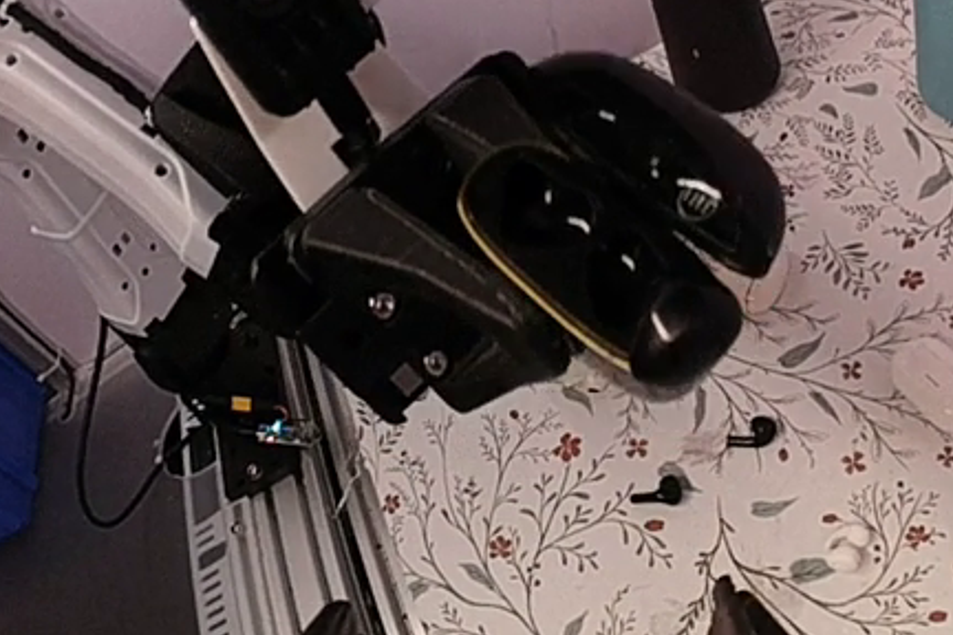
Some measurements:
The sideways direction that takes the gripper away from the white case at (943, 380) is left.
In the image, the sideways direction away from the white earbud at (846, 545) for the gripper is left.
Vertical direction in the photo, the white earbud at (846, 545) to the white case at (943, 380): up.
